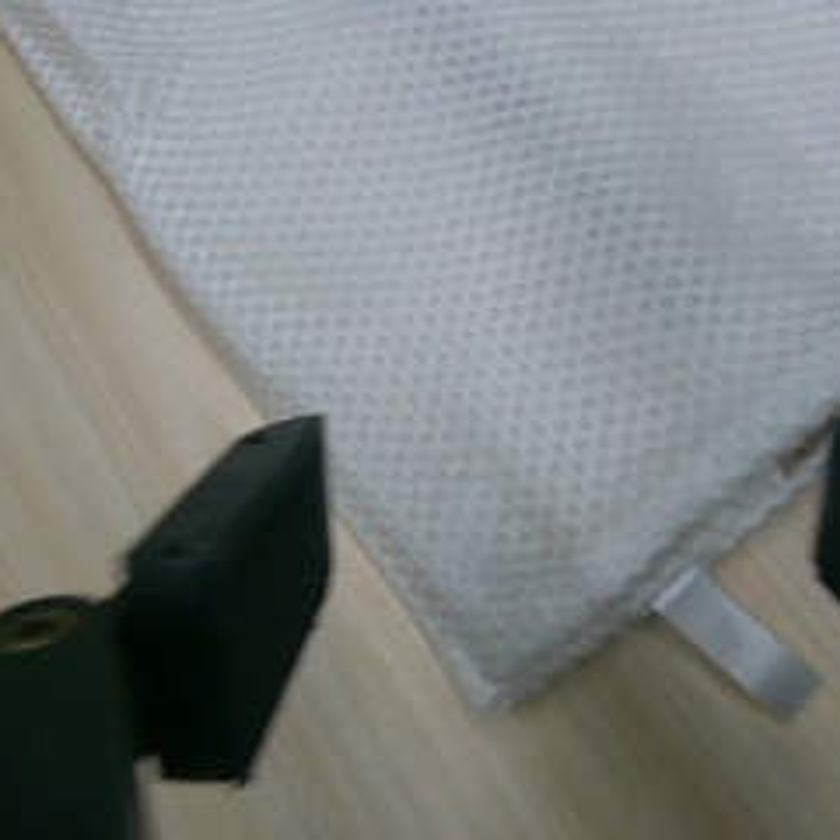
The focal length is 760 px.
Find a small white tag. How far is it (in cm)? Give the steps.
Location: (740, 642)
Opposite edges: (672, 585), (803, 705)
Apparent span = √((803 − 672)² + (705 − 585)²) = 178 px
Actual span ≈ 3.1 cm
Distance = focal length × actual span ÷ apparent span = 760 × 3.1 ÷ 178 = 13.2 cm
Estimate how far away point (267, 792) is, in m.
0.14
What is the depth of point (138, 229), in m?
0.17
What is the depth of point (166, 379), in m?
0.16
